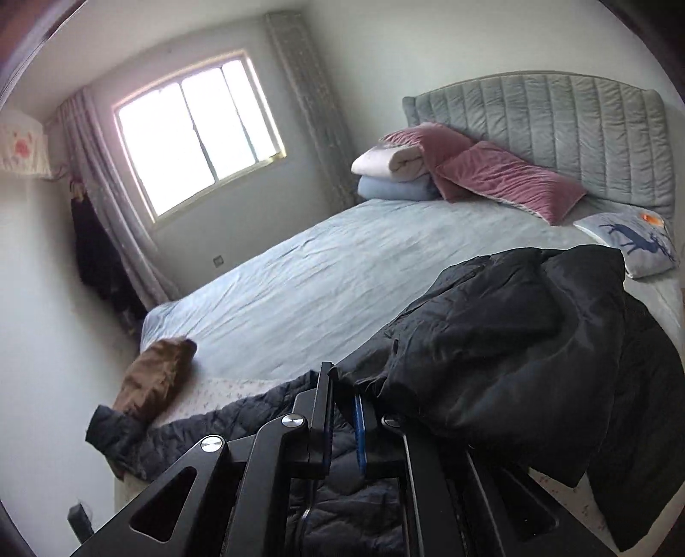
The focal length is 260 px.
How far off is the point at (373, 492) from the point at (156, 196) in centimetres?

I'd say 237 centimetres.

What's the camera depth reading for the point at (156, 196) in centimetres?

Around 164 centimetres.

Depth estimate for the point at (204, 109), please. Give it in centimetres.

Roughly 158 centimetres from the viewpoint.

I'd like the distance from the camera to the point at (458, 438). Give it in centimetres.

It's about 7 centimetres away.

